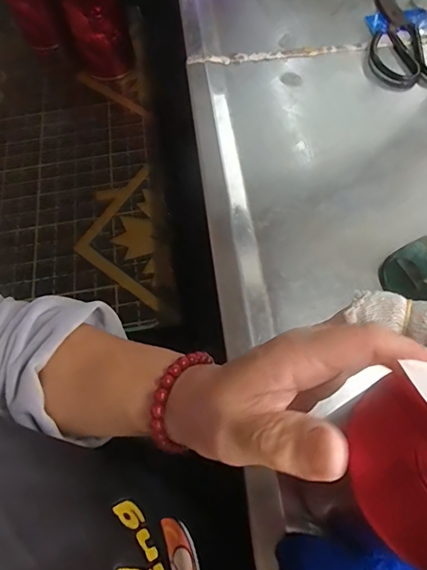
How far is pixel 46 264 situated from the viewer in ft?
1.928

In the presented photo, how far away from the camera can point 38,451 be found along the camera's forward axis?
0.879 ft

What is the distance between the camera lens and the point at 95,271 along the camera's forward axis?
57.9 centimetres

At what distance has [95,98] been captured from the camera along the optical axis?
70.2 cm

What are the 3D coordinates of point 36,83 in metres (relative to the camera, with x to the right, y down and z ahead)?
(-0.296, -0.339, 0.722)

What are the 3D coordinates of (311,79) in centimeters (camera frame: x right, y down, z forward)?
(12.5, -26.3, 54.2)

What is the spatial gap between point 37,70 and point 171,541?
71.7 cm

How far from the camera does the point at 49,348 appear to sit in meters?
0.299

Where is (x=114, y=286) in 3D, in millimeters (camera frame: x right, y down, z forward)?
(-122, -1, 562)

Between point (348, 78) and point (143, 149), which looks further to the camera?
point (143, 149)

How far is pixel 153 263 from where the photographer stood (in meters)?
0.577

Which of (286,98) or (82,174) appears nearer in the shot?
(286,98)

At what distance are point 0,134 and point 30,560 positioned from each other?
2.057 ft

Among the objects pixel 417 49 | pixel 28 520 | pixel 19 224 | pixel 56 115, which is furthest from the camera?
pixel 56 115

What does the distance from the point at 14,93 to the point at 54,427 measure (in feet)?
2.086

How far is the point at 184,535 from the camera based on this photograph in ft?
1.214

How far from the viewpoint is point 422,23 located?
1.848 ft

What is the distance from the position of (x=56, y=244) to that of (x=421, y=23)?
570 mm

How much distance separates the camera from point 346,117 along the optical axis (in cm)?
57.0

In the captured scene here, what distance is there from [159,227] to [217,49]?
24.6cm

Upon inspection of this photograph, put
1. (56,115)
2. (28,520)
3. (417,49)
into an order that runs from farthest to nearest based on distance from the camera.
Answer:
(56,115) → (417,49) → (28,520)

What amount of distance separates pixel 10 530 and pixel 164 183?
21.71 inches

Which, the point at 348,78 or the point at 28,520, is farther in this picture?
the point at 348,78
